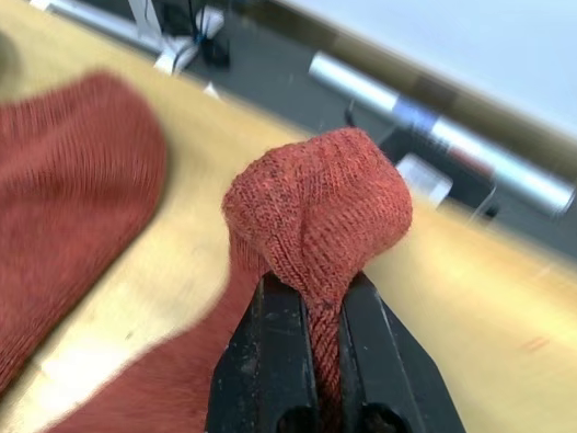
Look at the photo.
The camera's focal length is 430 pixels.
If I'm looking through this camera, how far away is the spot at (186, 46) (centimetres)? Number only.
102.6

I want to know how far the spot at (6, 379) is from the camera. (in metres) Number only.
0.097

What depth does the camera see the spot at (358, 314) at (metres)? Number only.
0.074

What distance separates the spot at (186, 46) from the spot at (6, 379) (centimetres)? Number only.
104.6

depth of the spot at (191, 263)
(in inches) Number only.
4.4

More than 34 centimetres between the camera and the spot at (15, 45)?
no

